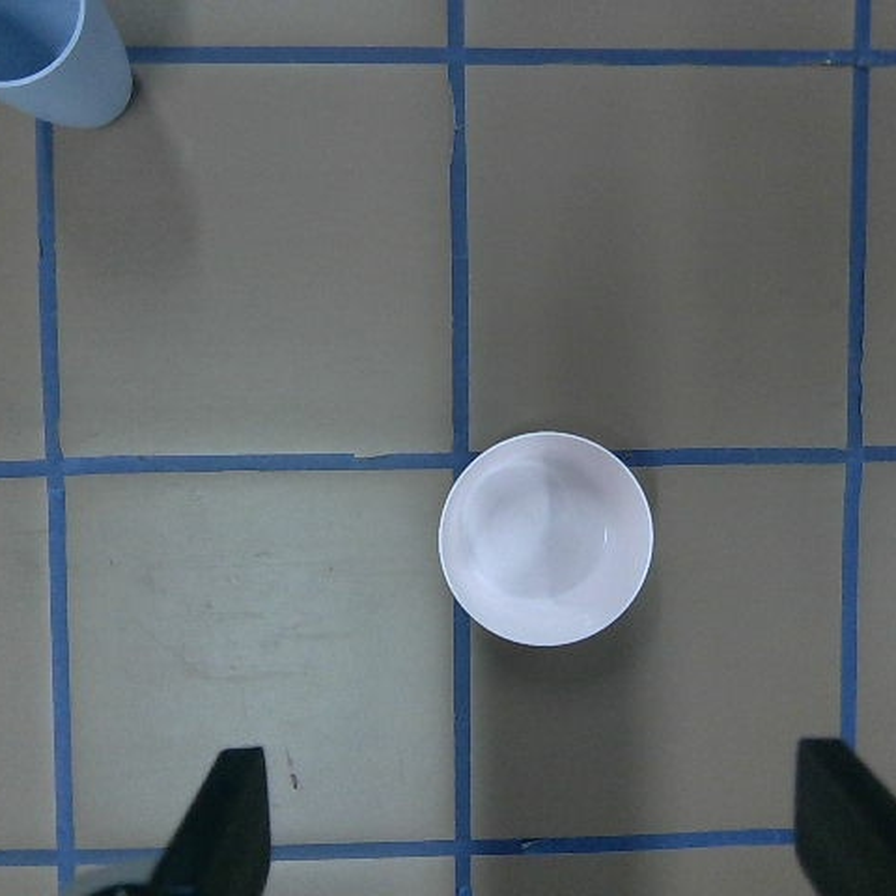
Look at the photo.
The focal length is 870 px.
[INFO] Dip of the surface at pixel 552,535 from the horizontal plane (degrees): 2
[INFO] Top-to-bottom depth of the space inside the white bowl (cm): 3.9
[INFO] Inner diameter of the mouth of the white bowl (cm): 10.9
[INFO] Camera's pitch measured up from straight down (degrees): 3
